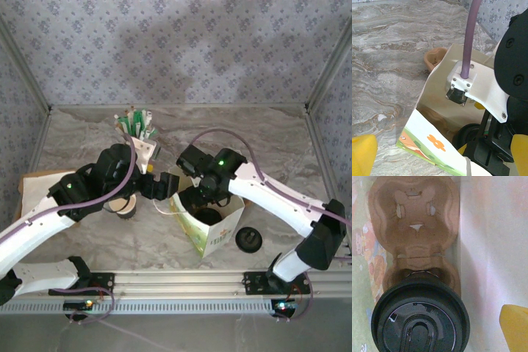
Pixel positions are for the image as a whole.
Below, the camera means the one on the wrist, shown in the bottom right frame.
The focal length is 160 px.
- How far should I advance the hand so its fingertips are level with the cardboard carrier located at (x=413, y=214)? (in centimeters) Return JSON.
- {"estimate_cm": 17.5}
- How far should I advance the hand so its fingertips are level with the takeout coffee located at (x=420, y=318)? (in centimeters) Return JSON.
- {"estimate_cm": 2.7}
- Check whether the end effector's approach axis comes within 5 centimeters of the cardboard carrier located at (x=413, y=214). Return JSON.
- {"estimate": true}
